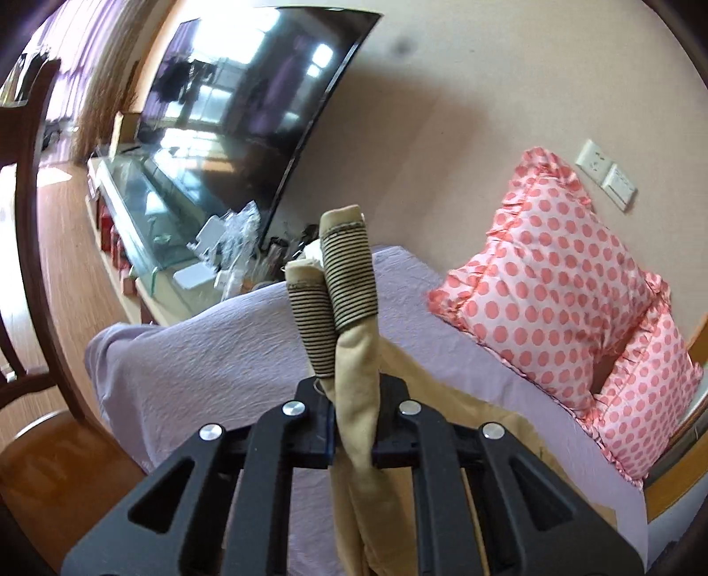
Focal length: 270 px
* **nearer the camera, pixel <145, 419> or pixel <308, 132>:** pixel <145, 419>
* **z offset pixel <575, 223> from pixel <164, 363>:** 25.7 centimeters
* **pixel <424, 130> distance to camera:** 57.9 centimeters
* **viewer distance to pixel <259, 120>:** 59.1 centimeters
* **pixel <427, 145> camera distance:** 58.8 centimeters
